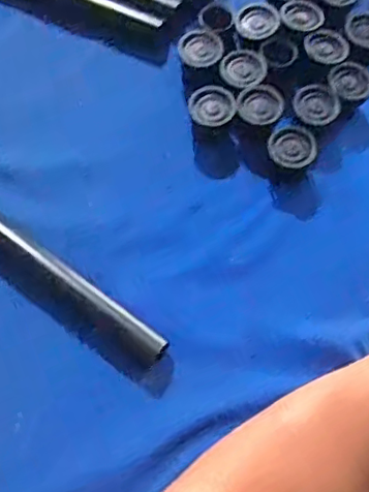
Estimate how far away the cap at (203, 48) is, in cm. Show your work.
Opposite edges: (177, 48), (224, 48)
True size ≈ 3.8 cm
Apparent size = 224 − 177 = 47 px
Focal length ≈ 610 px
Depth = focal length × true size ÷ apparent size = 610 × 3.8 ÷ 47 = 49.3 cm
